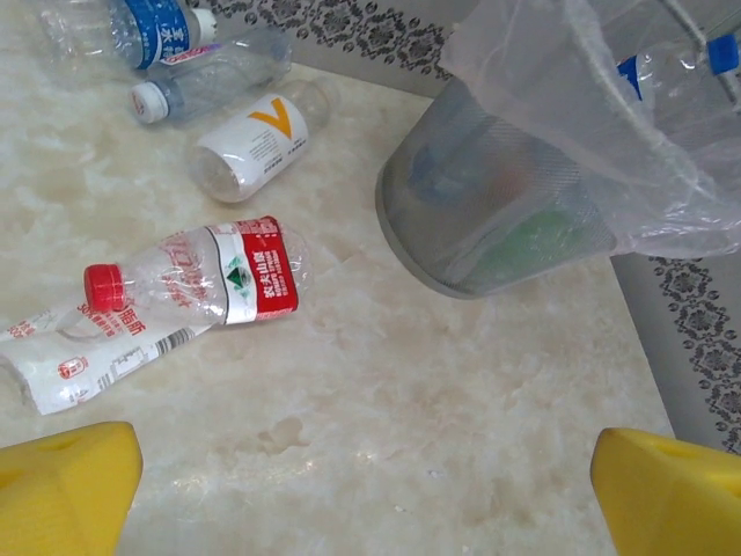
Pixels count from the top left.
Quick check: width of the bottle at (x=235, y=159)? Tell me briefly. I'd estimate 6.0 centimetres.
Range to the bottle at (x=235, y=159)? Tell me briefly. Close to 38.9 centimetres.
